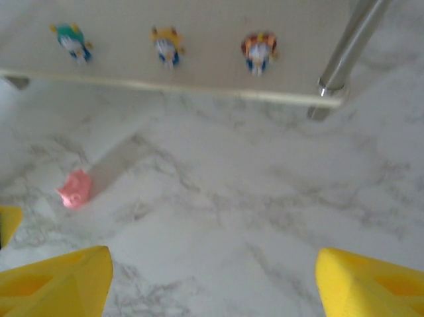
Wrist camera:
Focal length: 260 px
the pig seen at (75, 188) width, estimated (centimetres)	4.7
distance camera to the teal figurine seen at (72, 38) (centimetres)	30.6
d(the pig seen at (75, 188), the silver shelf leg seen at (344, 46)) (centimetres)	33.3
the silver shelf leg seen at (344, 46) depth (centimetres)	23.6
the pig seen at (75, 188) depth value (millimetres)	321
